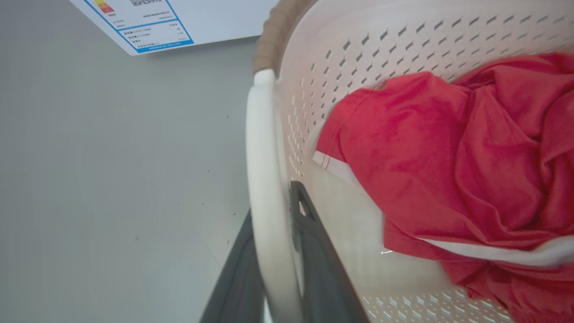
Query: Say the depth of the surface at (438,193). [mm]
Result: 180mm
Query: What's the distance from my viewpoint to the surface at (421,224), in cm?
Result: 18.0cm
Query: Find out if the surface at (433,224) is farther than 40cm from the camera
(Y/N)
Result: N
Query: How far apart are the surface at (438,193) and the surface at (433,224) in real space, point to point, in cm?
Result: 2.6cm
